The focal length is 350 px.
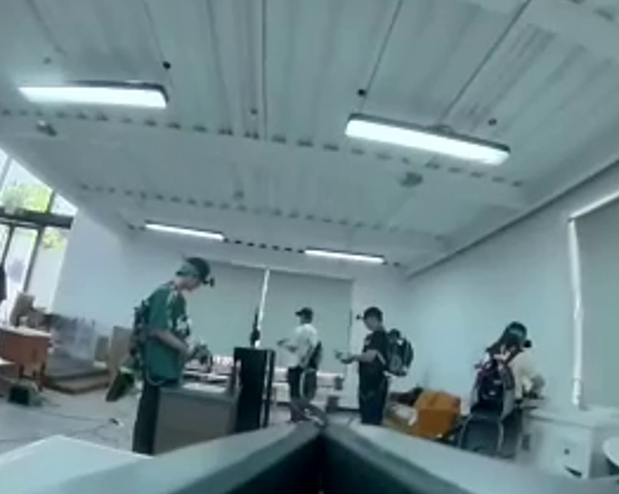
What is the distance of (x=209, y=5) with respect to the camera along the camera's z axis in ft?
5.72

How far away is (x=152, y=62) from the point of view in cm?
221.6

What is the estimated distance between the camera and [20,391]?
121.38 inches

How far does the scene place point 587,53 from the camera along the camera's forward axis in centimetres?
160.5

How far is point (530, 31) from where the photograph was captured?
5.219ft

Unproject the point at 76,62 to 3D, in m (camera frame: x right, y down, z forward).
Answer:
(-1.727, -1.362, 2.217)

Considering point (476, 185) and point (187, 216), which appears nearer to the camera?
point (476, 185)

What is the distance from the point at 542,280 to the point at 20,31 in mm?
4905

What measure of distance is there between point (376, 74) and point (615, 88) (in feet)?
5.28

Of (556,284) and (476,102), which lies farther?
(556,284)

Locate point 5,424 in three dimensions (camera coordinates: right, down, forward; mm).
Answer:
(-2664, 1540, 2393)

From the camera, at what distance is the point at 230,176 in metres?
3.84

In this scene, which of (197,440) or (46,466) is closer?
(46,466)

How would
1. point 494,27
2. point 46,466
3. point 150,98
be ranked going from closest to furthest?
1. point 46,466
2. point 494,27
3. point 150,98

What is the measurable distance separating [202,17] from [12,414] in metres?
3.77

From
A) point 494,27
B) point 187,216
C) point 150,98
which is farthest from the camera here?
point 187,216

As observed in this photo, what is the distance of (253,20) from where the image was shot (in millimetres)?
1833

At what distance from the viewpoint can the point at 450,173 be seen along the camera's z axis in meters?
3.15

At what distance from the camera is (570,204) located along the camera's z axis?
295.7cm

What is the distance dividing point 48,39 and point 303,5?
1807 mm

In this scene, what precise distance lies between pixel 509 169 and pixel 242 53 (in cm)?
248.1

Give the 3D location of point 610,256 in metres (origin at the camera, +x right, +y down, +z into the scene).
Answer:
(2.566, 0.078, 2.488)

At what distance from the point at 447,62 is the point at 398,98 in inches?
18.17
